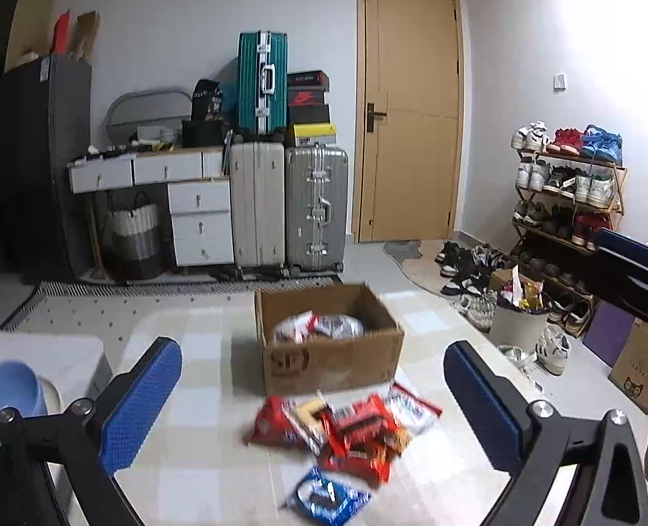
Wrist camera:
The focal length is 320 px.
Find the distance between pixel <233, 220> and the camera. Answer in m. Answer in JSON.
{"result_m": 2.03}

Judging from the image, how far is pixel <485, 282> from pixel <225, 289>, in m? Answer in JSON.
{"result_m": 1.85}

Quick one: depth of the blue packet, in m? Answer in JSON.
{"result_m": 0.33}

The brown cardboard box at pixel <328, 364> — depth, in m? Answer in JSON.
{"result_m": 0.52}

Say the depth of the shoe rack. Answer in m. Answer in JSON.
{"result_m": 1.53}

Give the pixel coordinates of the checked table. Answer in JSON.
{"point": [198, 470]}

